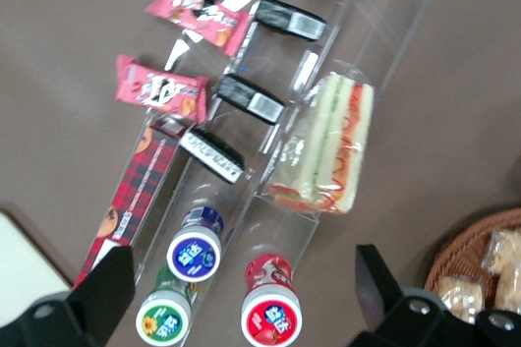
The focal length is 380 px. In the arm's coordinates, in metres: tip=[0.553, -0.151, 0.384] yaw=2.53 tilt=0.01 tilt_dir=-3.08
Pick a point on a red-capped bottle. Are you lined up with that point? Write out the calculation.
Red-capped bottle: at (273, 311)
Going straight down, the gripper lands at: (263, 123)
Offset right in the image ≈ 0.009 m
Offset up in the image ≈ -0.138 m
Image right, in the arm's axes = (cos(yaw), sin(yaw)) = (cos(2.53), sin(2.53)) = (-0.819, 0.574)
Image up, in the arm's axes = (-sin(yaw), cos(yaw)) = (-0.574, -0.819)
Move = offset right × image right + offset up × image up = 0.009 × (-0.819, 0.574) + (-0.138) × (-0.574, -0.819) = (0.072, 0.118) m
New position = tip + move = (0.553, -0.151) + (0.072, 0.118) = (0.625, -0.033) m
Distance to move = √(0.072² + 0.118²) = 0.138 m
Lined up (within 0.02 m)? 0.138 ≥ 0.02, so no
